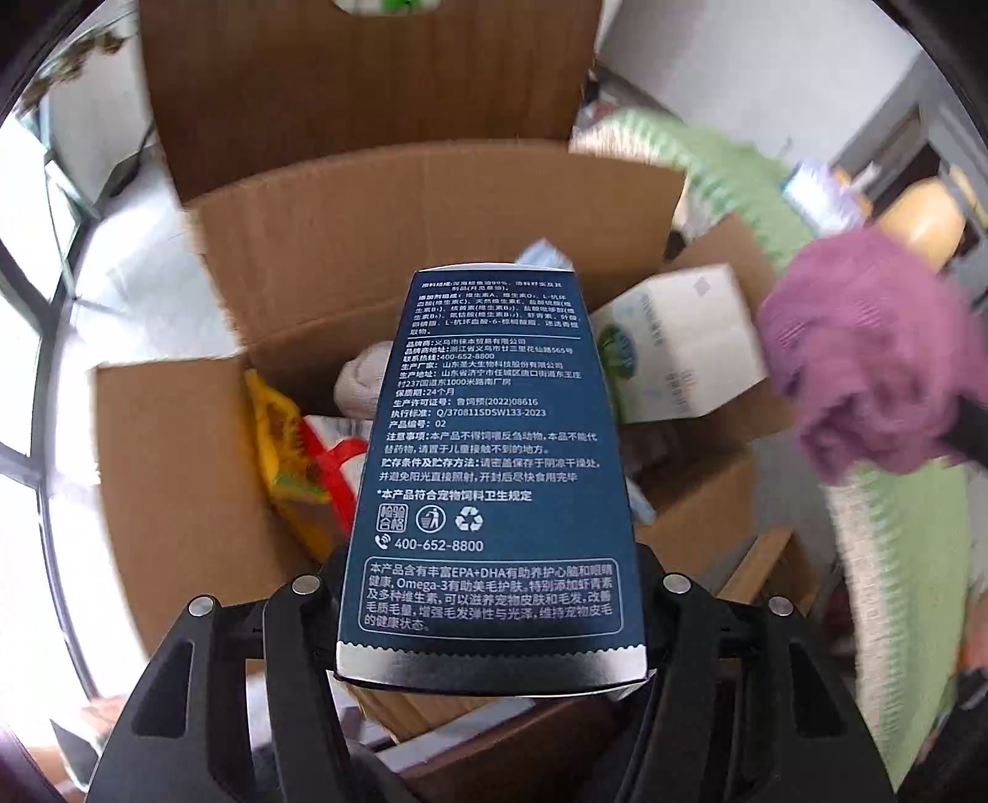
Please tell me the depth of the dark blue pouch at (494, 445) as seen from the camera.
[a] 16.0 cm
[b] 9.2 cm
b
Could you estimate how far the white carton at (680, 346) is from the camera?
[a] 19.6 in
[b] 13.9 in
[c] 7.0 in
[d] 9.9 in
c
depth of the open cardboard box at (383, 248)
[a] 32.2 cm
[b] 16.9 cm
b
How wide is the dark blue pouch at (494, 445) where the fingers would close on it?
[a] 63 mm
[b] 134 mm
a
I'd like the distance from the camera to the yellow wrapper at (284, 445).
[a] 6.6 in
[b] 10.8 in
a
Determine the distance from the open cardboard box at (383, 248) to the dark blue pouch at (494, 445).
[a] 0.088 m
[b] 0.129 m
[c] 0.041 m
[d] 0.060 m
b
